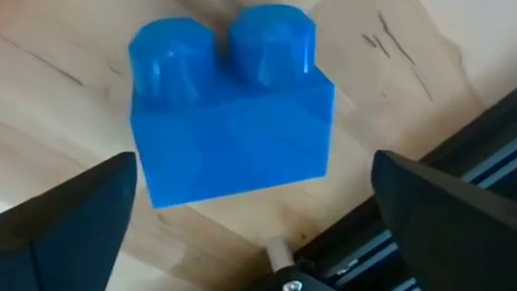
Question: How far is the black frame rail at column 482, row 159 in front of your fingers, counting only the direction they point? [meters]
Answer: 0.056

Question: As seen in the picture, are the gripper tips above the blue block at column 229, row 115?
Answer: no

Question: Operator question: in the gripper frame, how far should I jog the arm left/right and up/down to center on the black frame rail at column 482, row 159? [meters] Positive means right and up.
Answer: (0.117, -0.029)

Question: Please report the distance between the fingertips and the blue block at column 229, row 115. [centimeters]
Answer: 1.8

